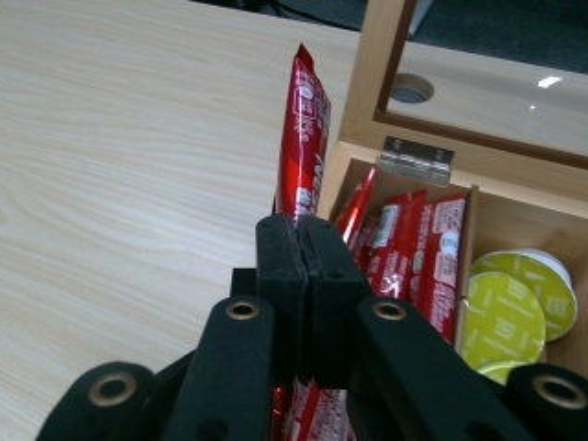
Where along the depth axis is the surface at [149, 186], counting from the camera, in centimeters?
The depth is 31.2 centimeters.
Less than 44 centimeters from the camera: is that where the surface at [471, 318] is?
yes
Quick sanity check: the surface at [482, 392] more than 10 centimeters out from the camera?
no
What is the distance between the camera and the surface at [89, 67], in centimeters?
40.9 centimeters from the camera.
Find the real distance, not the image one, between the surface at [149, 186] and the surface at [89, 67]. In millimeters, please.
Around 197 millimeters, point to point.
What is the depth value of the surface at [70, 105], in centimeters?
I'd estimate 37.0 centimeters.
